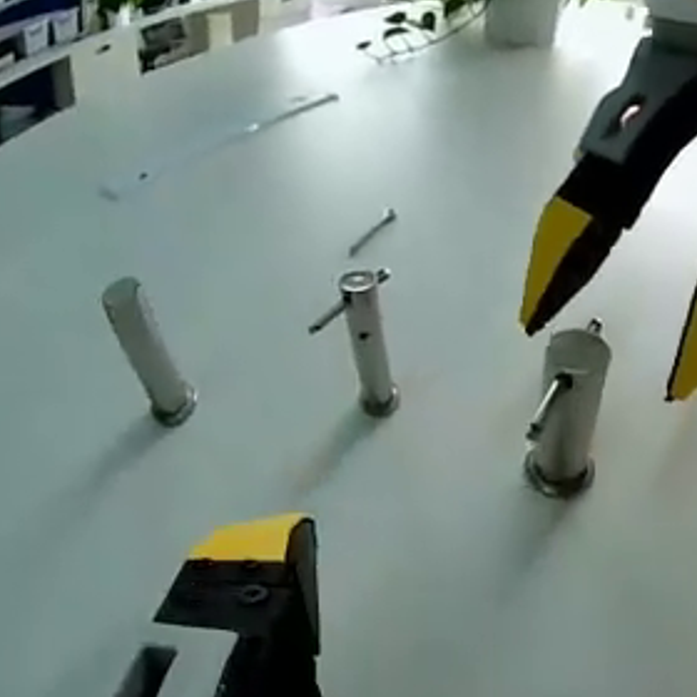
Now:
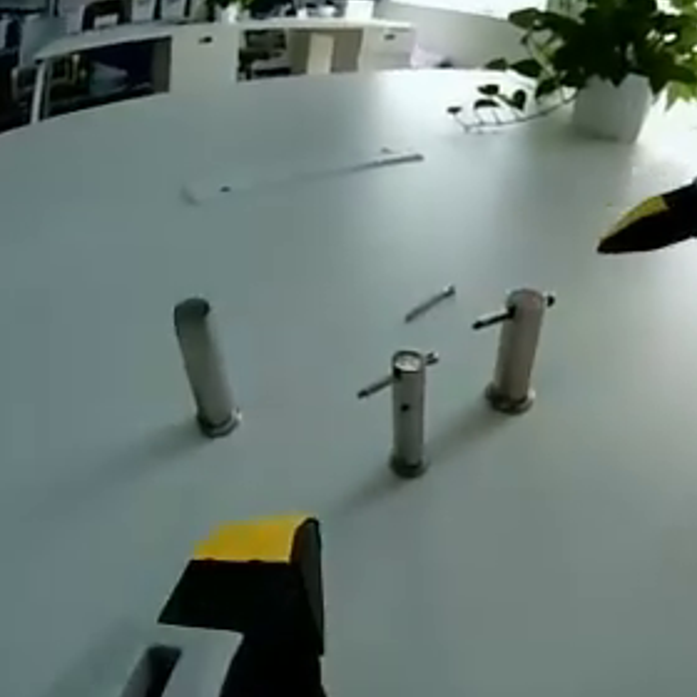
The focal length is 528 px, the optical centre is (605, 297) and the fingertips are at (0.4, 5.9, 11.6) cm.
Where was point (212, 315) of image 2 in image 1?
[142, 291]
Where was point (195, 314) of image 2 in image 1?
[127, 299]
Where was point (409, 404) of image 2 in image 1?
[368, 331]
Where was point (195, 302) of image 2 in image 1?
[123, 283]
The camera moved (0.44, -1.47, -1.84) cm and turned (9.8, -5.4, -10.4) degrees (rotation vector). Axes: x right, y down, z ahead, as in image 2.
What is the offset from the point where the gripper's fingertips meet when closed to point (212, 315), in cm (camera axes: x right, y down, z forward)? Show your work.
Match in image 1: (142, 291)
Lens distortion: too large to triangulate
Estimated depth ≈ 18.1 cm
Right of the camera ≈ -17.0 cm
Down from the camera ≈ 0.8 cm
Offset = (right, down, depth) - fingertips = (-17.0, 0.8, 18.1) - (0.4, 5.9, 11.6) = (-17.4, -5.1, 6.5) cm
Is that point where the fingertips would close? no
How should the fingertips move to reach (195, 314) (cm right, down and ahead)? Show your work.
Match in image 1: (127, 299)
Lens distortion: too large to triangulate
Estimated depth ≈ 17.3 cm
Right of the camera ≈ -17.3 cm
Down from the camera ≈ 0.7 cm
Offset = (right, down, depth) - fingertips = (-17.3, 0.7, 17.3) - (0.4, 5.9, 11.6) = (-17.7, -5.2, 5.7) cm
Is that point where the fingertips would close? no
